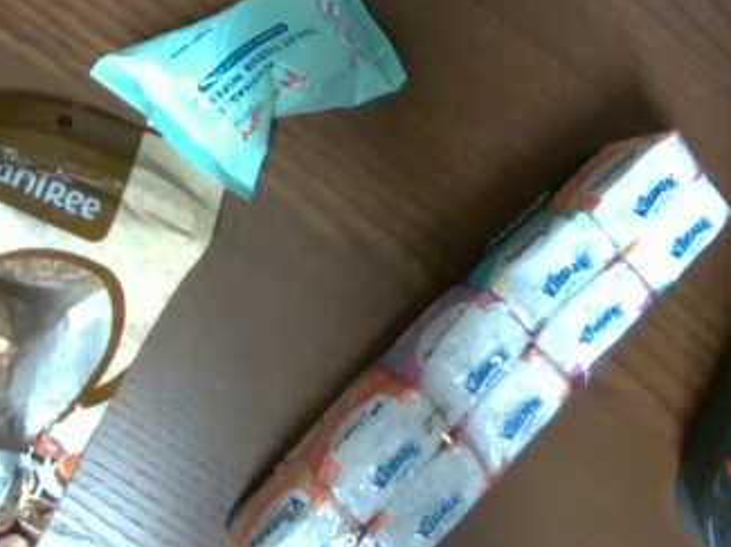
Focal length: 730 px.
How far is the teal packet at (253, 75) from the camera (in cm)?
35.6
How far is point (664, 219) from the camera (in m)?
0.317
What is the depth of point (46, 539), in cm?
34.4
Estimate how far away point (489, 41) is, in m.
0.387
